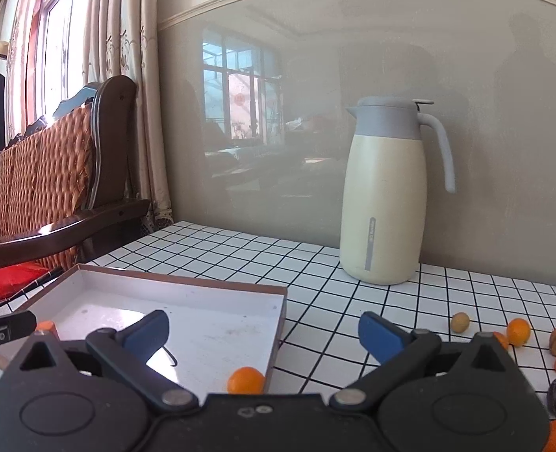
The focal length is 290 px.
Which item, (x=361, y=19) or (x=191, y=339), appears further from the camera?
(x=361, y=19)

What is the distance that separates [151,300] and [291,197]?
13.58 inches

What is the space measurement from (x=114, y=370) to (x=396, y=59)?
0.552m

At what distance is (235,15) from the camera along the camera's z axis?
529 mm

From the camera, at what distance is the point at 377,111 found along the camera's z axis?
0.359m

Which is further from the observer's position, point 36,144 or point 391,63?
point 36,144

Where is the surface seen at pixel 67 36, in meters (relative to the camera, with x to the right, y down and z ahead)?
(-1.102, -1.050, 1.016)

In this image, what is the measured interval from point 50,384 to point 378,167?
0.396 meters

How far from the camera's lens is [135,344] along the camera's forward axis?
89 mm

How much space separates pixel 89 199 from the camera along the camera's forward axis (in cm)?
60.9

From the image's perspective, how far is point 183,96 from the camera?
0.654 metres

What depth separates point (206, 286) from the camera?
1.150 ft

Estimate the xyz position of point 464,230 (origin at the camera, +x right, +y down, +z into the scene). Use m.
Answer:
(0.334, 0.003, 0.449)

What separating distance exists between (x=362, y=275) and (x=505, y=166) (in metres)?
0.322

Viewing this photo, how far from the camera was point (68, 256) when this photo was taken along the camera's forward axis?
621 mm

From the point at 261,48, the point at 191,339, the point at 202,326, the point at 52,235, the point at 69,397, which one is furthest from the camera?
the point at 261,48

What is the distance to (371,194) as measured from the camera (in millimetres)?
387

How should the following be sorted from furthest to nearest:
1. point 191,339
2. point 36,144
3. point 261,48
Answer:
1. point 36,144
2. point 261,48
3. point 191,339

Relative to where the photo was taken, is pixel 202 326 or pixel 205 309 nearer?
pixel 202 326

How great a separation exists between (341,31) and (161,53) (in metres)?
0.483

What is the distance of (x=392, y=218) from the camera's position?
0.381m

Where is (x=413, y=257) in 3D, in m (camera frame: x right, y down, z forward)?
(0.204, 0.045, 0.408)

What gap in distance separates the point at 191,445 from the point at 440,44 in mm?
572
